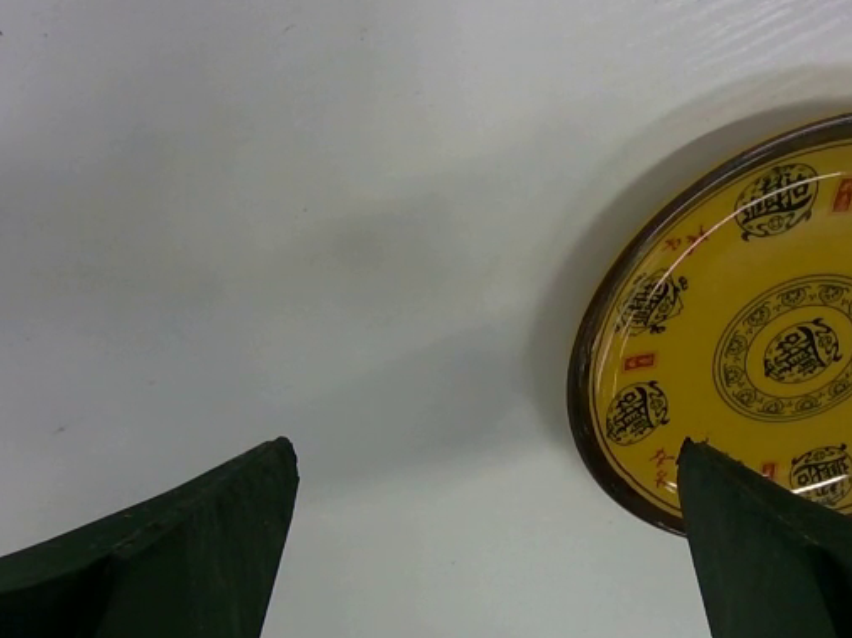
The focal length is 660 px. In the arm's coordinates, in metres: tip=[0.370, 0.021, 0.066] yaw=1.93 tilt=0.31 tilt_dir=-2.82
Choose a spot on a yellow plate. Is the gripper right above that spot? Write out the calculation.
Yellow plate: pixel (824, 313)
Going straight down, the gripper lands at: (488, 332)
Offset right in the picture ≈ 0.100 m
Offset up in the picture ≈ 0.005 m
Picture right, in the arm's axes = (cos(yaw), sin(yaw)) = (cos(1.93), sin(1.93)) = (-0.352, 0.936)
Picture up, in the arm's axes = (-sin(yaw), cos(yaw)) = (-0.936, -0.352)
Move = offset right × picture right + offset up × picture up = 0.100 × (-0.352, 0.936) + 0.005 × (-0.936, -0.352) = (-0.040, 0.092) m
Goal = tip + move = (0.370, 0.021) + (-0.040, 0.092) = (0.330, 0.113) m
Distance to move = √((-0.040)² + 0.092²) = 0.100 m
Lined up (within 0.02 m)? 0.100 ≥ 0.02, so no
